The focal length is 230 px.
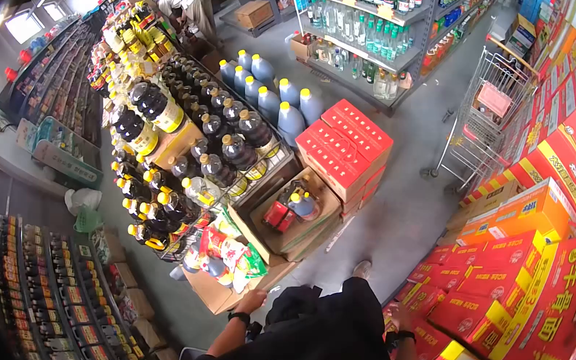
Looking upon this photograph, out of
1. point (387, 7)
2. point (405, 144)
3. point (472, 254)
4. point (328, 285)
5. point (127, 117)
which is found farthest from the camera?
point (405, 144)

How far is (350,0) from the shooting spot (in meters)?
1.045

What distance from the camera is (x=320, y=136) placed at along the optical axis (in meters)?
0.904

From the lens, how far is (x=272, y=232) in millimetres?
1013

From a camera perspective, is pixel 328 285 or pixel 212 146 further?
pixel 328 285

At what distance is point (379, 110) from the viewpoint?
1.807 metres

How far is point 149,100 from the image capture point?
667 millimetres

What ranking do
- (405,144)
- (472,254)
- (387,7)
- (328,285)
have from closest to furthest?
(472,254)
(387,7)
(328,285)
(405,144)

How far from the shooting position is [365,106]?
1950mm

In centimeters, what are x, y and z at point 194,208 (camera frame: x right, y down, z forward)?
(-38.4, 11.9, 86.2)

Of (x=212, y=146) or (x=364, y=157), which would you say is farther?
(x=212, y=146)

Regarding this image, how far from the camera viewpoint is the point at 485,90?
1010 mm

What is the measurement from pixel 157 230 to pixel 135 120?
0.465 metres

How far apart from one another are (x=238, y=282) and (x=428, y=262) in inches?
48.23

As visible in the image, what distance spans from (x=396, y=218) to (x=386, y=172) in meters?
0.382

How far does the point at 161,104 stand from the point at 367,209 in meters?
1.513

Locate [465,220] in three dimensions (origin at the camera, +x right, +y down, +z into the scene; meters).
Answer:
(1.124, 0.272, 1.090)

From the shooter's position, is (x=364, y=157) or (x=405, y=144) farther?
(x=405, y=144)

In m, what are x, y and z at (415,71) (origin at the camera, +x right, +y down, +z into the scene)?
(1.091, -0.939, 1.541)

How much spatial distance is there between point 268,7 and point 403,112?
90.73 inches

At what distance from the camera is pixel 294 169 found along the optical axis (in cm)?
112.4

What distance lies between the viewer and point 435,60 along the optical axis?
156.7cm

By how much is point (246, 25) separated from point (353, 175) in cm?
275.7
